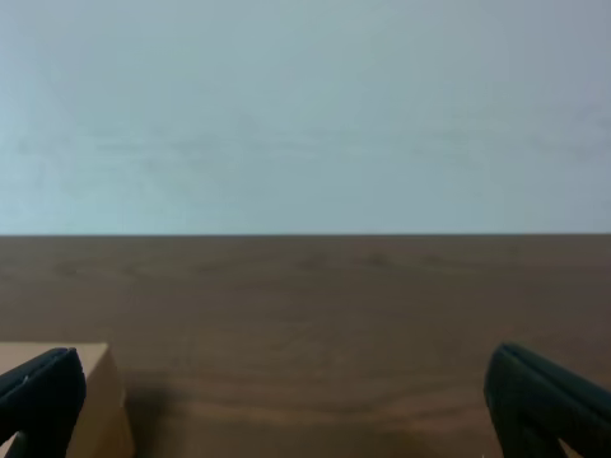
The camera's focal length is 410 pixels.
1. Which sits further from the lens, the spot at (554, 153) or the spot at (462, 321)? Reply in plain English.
Ranking the spot at (462, 321) and the spot at (554, 153) by depth, the farther comes out as the spot at (554, 153).
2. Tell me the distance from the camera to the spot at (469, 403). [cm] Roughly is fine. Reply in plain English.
From the viewpoint of this photo, the spot at (469, 403) is 34 centimetres away.
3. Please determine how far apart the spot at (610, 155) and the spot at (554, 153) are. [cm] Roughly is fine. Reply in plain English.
The straight-line distance between the spot at (610, 155) and the spot at (554, 153) is 8 centimetres.
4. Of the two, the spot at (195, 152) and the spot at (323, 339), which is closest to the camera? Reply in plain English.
Of the spot at (195, 152) and the spot at (323, 339), nearest the camera position is the spot at (323, 339).
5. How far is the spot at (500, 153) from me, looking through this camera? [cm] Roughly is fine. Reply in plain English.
The spot at (500, 153) has a depth from the camera of 59 centimetres.
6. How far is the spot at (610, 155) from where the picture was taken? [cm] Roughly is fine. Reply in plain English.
The spot at (610, 155) has a depth from the camera of 59 centimetres.
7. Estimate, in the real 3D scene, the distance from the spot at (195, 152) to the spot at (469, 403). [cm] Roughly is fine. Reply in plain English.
Measured in 3D, the distance from the spot at (195, 152) to the spot at (469, 403) is 44 centimetres.
